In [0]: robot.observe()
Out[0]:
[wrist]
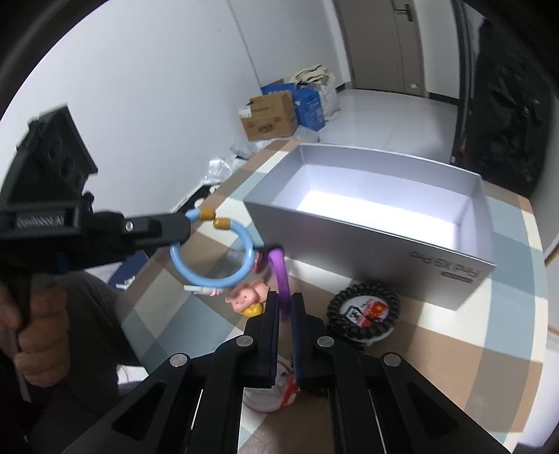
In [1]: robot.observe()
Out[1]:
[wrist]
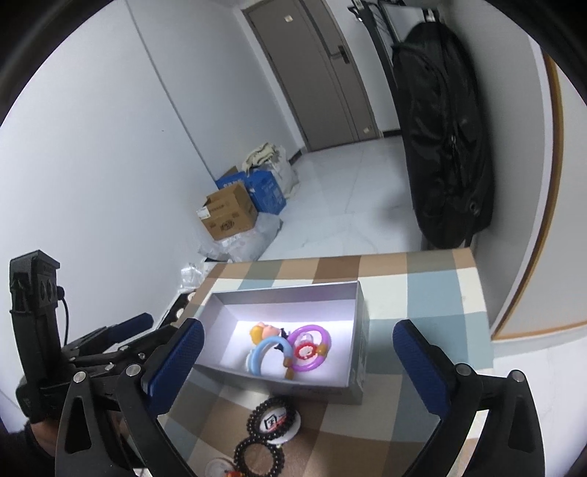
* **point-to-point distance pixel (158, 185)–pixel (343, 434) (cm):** 123.6
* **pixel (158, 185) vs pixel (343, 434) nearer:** pixel (343, 434)
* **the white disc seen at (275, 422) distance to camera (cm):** 16.5
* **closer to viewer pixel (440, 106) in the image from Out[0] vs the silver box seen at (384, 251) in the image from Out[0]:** silver box seen at (384, 251) in the image from Out[0]
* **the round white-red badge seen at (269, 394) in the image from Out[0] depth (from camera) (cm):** 11.9
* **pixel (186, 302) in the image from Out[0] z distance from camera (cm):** 18.5
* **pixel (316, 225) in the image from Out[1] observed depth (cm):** 122.2
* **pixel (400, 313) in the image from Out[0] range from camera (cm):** 13.3
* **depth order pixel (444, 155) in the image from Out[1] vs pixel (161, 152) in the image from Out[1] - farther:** pixel (161, 152) in the image from Out[1]
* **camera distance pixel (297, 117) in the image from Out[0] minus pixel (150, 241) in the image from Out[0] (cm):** 100.0
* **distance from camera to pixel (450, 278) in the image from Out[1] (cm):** 21.7
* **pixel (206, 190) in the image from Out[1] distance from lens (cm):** 125.6
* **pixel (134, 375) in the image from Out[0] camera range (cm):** 13.7
